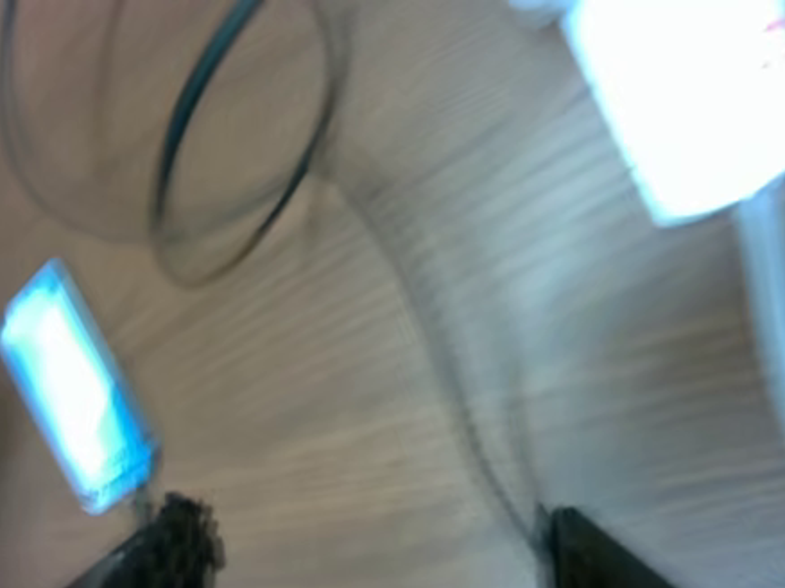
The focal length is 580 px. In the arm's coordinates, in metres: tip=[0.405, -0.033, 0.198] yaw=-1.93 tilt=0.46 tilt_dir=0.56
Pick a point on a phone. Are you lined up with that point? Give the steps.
Phone: at (49, 341)
Spot straight below the gripper: (547, 332)
Error right in the picture ≈ -0.347 m
Error up in the picture ≈ -0.032 m
Picture right, in the arm's axes = (cos(yaw), sin(yaw)) = (cos(-1.93), sin(-1.93)) = (-0.352, -0.936)
Picture up, in the arm's axes = (-sin(yaw), cos(yaw)) = (0.936, -0.352)
Move = error right × picture right + error up × picture up = -0.347 × (-0.352, -0.936) + (-0.032) × (0.936, -0.352) = (0.092, 0.336) m
Target = tip + move = (0.405, -0.033) + (0.092, 0.336) = (0.497, 0.303) m
Length of the move = √(0.092² + 0.336²) = 0.348 m
Lined up (within 0.02 m)? 0.348 ≥ 0.02, so no
